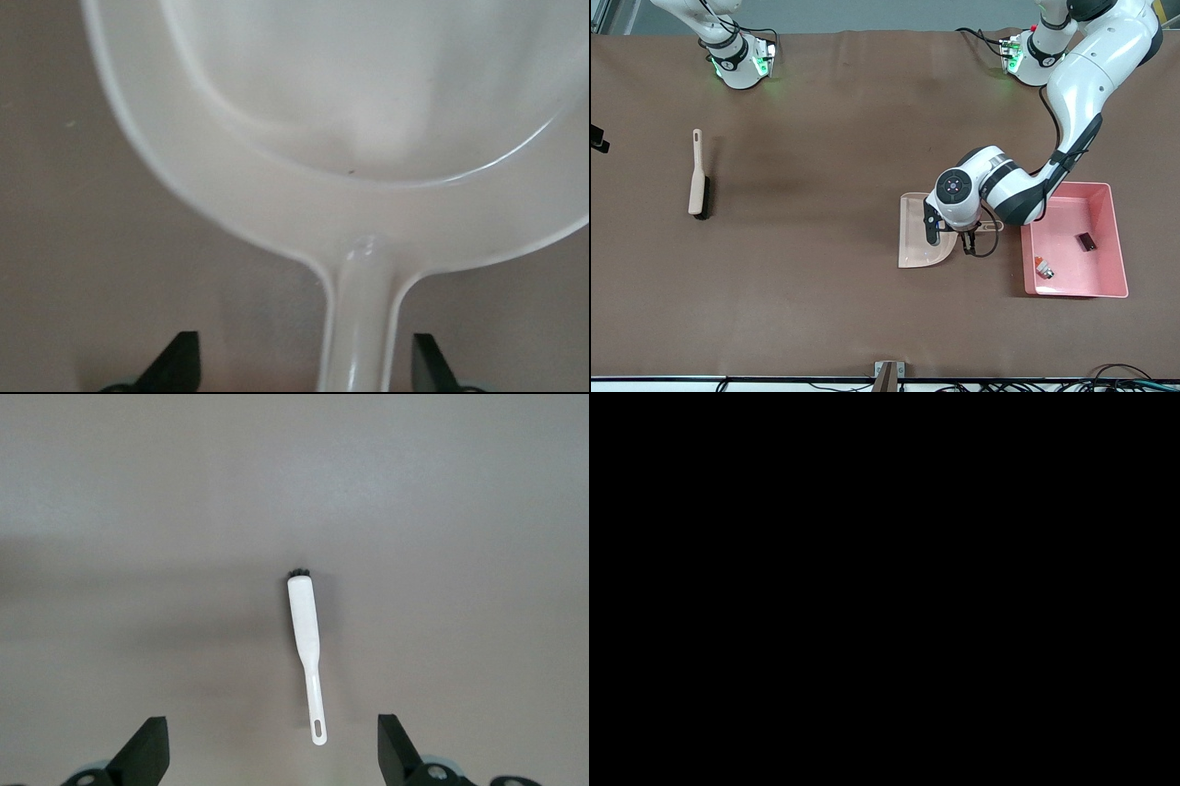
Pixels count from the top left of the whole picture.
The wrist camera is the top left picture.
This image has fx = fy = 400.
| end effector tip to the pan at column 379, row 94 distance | 12.5 cm. |
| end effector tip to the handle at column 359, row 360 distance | 2.5 cm. |
